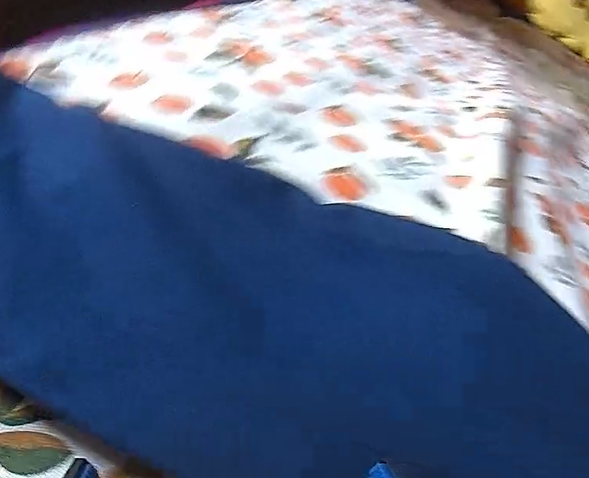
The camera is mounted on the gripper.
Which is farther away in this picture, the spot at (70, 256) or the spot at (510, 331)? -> The spot at (510, 331).
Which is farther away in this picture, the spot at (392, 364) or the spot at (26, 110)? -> The spot at (26, 110).
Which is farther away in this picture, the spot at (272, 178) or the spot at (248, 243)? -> The spot at (272, 178).
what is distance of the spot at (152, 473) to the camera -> ~11.7 cm.
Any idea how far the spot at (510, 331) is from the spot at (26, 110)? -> ~24.4 cm.
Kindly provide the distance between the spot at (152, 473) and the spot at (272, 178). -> ~15.2 cm.
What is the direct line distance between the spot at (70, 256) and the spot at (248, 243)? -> ~6.9 cm.
